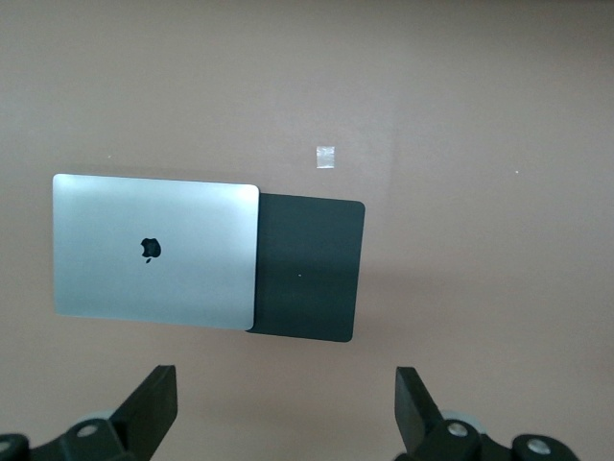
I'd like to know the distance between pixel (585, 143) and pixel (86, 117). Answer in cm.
69.9 cm
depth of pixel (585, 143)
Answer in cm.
49.8 cm
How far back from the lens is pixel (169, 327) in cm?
56.2 cm
